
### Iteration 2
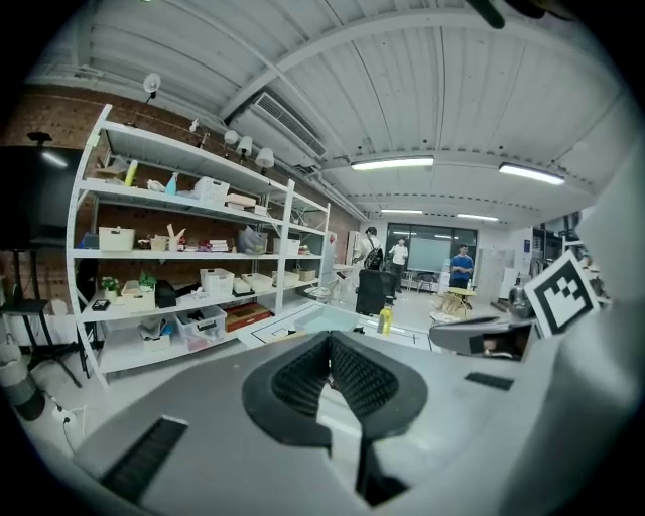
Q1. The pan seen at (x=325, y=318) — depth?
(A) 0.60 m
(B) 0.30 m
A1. (A)

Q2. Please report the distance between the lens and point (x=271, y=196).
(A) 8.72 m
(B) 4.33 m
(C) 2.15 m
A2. (C)


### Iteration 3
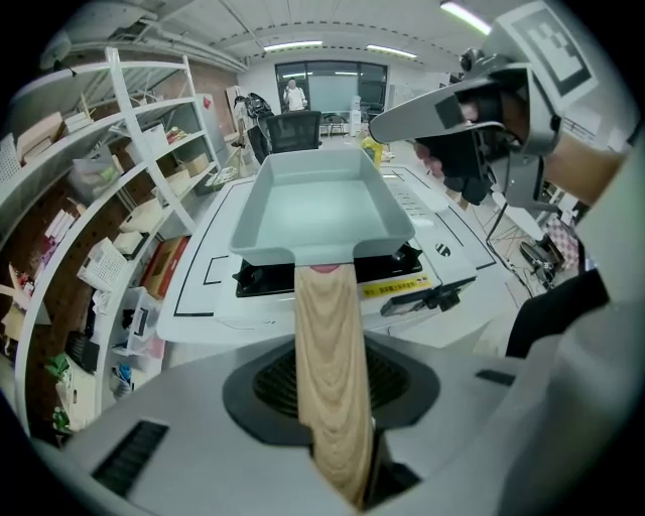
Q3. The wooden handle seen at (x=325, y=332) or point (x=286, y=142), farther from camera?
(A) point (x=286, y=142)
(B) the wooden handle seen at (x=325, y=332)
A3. (A)


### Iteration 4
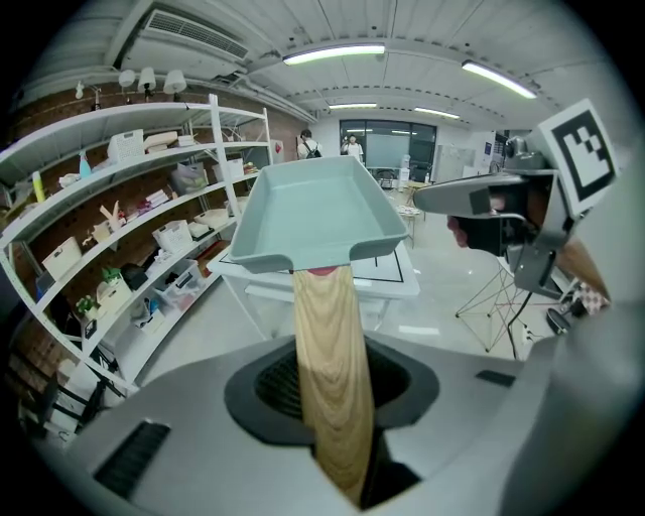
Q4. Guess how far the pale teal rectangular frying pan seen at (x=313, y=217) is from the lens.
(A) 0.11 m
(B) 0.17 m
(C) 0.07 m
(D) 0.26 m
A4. (B)

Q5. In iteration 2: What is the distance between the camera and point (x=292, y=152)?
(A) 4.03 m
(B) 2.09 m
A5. (B)

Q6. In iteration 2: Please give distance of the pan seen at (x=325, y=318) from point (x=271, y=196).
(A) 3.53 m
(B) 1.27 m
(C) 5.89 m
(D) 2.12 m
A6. (D)

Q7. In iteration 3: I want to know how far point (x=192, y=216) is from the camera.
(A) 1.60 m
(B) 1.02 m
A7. (A)

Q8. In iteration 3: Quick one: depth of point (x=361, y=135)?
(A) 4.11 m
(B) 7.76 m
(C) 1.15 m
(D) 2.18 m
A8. (A)

